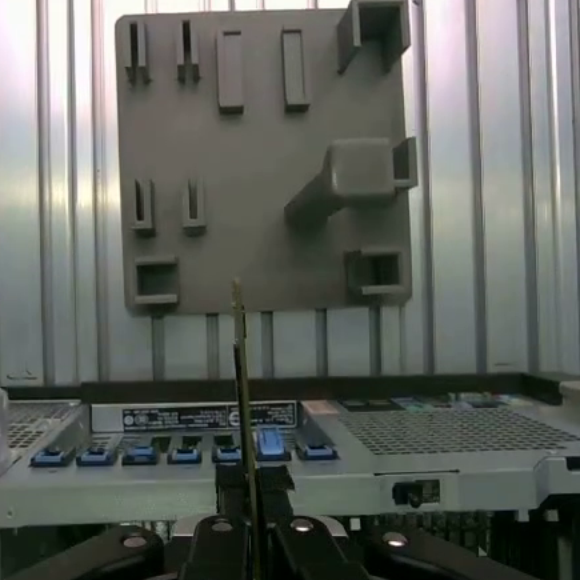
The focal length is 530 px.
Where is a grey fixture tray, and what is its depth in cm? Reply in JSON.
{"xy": [268, 156], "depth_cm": 37.7}
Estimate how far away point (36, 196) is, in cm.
38.4
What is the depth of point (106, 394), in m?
0.37
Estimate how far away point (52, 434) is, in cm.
28.8
